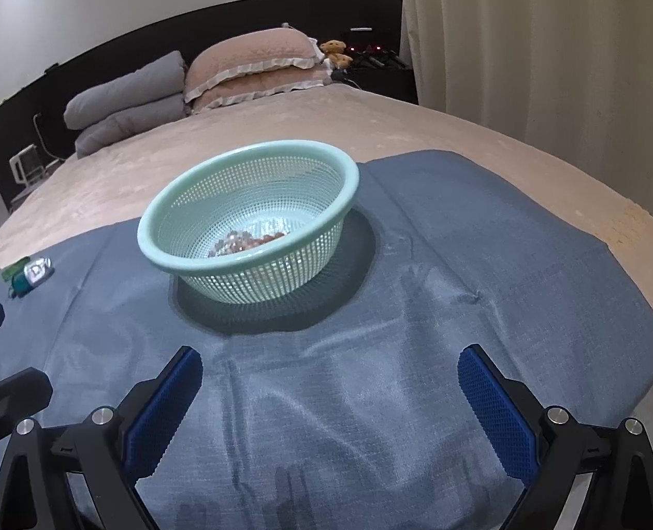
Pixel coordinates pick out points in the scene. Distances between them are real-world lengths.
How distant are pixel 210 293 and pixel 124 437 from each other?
18.9 cm

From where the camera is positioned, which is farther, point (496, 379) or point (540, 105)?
point (540, 105)

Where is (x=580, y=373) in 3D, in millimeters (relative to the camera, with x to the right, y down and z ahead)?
(181, 79, 163)

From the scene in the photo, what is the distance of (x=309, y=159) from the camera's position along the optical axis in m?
0.323

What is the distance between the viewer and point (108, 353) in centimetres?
22.3

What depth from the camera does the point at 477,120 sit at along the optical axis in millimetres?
1202

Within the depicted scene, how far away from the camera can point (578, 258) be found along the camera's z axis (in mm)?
237

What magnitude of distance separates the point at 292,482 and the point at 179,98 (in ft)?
4.953

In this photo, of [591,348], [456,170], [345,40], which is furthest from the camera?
[345,40]

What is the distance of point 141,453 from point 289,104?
3.582 ft

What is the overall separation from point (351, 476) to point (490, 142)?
0.603m

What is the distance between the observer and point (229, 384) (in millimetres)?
199

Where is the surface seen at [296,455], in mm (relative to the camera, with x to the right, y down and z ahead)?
(-18, 112, 161)

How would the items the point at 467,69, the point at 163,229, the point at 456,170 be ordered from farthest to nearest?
1. the point at 467,69
2. the point at 456,170
3. the point at 163,229

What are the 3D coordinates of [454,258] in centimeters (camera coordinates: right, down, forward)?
(11.5, -0.6, 26.9)

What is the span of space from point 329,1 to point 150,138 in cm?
131.0

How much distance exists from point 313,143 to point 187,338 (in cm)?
22.9

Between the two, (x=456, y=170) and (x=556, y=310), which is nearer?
(x=556, y=310)

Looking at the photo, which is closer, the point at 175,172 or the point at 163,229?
the point at 163,229

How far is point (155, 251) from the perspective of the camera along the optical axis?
22.4 centimetres

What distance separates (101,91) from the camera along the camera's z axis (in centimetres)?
101.0

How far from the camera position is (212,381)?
0.202 meters

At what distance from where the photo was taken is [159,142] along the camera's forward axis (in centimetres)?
84.8
